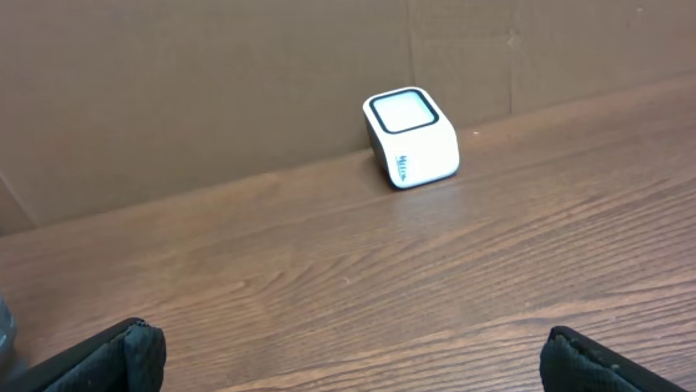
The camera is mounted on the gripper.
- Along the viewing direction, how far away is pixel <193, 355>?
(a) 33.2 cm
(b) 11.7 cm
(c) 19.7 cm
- (a)
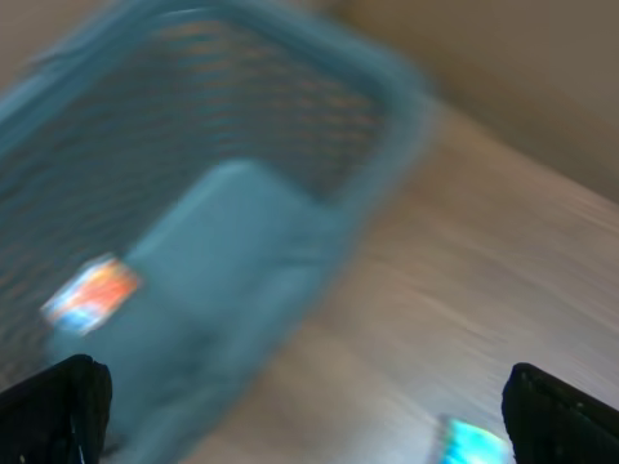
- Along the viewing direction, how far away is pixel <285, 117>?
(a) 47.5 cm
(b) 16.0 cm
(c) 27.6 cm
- (a)
